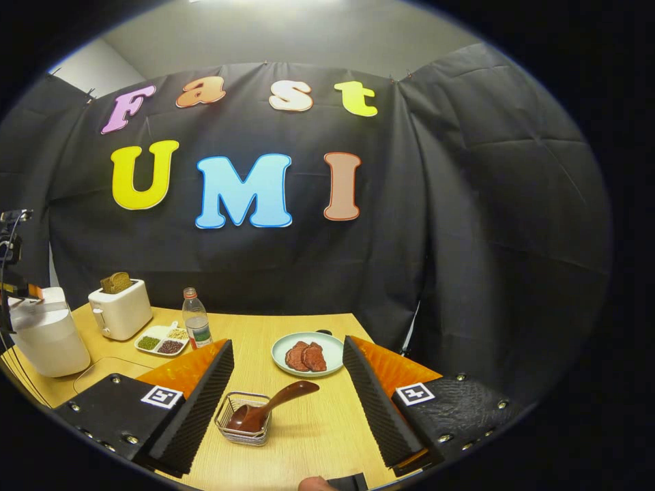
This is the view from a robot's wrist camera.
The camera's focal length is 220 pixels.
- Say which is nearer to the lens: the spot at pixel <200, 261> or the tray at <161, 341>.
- the tray at <161, 341>
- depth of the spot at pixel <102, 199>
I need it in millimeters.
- 541 mm
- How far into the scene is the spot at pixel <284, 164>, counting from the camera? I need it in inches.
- 30.8 in
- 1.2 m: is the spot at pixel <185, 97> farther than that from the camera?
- no
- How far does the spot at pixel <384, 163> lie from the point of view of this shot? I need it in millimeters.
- 883 mm
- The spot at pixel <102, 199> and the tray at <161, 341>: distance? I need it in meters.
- 0.741 m
